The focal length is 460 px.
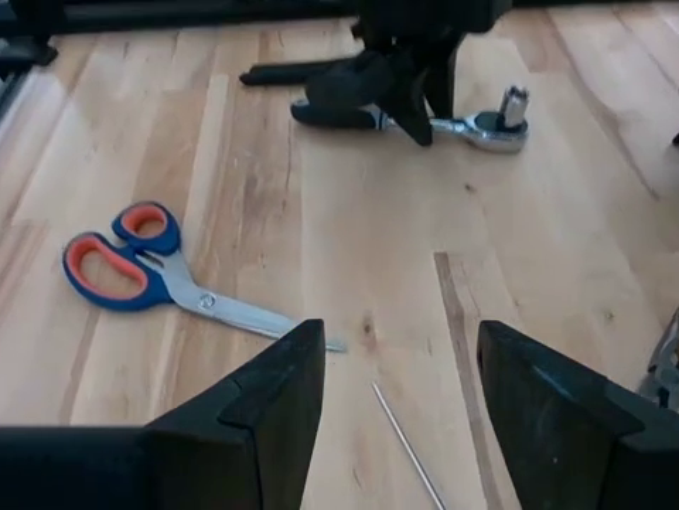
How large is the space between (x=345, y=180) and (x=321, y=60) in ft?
0.57

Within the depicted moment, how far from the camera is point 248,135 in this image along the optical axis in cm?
39.8

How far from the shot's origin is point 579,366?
0.08 metres

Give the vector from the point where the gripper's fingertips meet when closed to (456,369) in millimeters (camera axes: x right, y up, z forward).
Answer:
(53, -48, 156)

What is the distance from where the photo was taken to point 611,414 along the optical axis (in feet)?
0.20

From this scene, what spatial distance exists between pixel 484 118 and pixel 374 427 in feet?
0.85

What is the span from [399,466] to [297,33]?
17.42 inches

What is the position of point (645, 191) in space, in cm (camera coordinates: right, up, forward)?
(23.5, 4.8, 33.9)

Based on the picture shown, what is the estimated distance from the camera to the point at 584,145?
0.37 metres

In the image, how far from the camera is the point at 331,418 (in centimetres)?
25.2

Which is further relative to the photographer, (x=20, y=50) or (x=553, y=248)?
(x=20, y=50)

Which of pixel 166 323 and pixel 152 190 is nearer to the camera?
pixel 166 323

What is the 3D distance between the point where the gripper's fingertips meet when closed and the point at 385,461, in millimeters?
157

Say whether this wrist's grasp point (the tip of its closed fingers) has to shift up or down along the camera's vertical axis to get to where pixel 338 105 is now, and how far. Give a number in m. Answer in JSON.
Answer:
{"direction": "up", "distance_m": 0.116}

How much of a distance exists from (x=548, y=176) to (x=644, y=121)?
12.2cm

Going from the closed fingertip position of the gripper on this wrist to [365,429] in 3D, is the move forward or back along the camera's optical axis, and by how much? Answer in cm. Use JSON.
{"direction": "forward", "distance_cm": 13.9}

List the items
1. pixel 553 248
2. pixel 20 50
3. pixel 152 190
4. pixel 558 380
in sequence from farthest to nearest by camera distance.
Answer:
pixel 20 50
pixel 152 190
pixel 553 248
pixel 558 380

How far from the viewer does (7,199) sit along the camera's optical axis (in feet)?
1.20

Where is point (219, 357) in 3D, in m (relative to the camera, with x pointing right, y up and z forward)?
(-0.071, -0.062, 0.278)

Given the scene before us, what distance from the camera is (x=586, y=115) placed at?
394mm

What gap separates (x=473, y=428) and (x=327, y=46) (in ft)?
1.31

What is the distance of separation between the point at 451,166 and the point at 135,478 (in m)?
0.36

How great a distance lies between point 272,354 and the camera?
0.08 m

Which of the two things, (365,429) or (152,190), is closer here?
(365,429)

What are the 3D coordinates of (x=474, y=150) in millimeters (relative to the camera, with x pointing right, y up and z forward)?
(112, 86, 374)

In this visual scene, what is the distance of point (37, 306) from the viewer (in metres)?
0.31

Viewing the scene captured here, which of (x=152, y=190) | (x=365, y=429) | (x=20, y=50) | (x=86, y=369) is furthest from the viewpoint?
(x=20, y=50)
